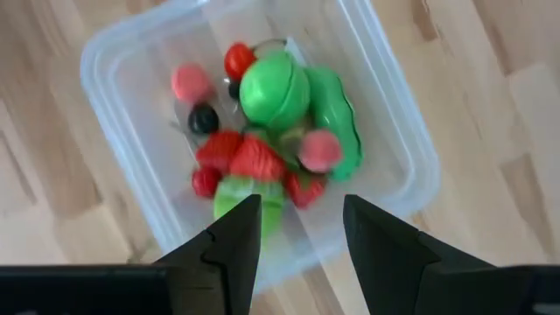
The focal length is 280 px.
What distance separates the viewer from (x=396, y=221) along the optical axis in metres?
0.081

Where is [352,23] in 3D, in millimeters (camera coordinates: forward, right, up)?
(233, 58, 113)

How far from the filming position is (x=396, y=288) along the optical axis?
6.9 centimetres

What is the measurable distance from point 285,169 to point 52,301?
167 mm

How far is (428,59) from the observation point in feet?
0.792

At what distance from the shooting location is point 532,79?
0.259m

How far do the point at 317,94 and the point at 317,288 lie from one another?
161 mm

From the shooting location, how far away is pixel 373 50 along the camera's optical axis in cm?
23.5

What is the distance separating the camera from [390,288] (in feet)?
0.235

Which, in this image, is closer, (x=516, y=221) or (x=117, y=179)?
(x=117, y=179)

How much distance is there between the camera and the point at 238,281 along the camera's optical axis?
0.069 m

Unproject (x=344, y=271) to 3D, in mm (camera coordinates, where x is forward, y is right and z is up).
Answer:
(241, 53, -95)

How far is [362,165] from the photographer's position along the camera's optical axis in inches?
9.22

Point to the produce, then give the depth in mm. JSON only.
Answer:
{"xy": [262, 157], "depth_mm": 186}

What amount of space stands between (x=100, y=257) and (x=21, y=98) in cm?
13.2

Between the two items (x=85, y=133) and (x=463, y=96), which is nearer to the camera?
(x=85, y=133)

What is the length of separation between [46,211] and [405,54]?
0.312m

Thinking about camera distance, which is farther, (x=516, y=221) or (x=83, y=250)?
(x=516, y=221)
